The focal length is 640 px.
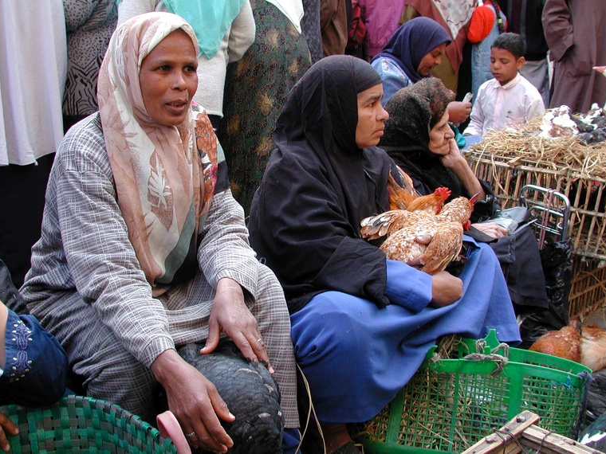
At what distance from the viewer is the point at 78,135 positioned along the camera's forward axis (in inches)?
83.3

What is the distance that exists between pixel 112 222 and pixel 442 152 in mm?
2316

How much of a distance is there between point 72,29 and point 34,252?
1.91 metres

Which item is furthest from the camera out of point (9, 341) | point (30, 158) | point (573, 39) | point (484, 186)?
point (573, 39)

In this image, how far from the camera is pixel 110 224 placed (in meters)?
2.07

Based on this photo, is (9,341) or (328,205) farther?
(328,205)

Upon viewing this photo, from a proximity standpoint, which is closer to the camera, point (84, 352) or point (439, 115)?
point (84, 352)

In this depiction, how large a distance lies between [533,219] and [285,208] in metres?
1.99

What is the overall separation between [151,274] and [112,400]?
0.45 meters

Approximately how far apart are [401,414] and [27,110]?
249 cm

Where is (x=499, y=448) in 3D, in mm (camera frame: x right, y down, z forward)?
(640, 723, 2088)

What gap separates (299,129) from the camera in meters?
2.96

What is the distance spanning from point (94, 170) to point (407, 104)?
2095 mm

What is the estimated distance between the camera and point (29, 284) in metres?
2.23

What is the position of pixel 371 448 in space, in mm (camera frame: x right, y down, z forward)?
(281, 911, 2639)

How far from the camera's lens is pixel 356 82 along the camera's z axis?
9.48 feet

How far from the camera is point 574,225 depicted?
13.6ft

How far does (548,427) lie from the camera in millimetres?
2614

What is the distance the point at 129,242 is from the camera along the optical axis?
2118 mm

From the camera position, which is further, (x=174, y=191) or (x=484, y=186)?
(x=484, y=186)

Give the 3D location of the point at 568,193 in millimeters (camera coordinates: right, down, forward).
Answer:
(1657, -212, 4014)

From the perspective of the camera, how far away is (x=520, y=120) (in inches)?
233

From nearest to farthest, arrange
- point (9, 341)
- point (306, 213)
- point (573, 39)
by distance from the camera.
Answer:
1. point (9, 341)
2. point (306, 213)
3. point (573, 39)
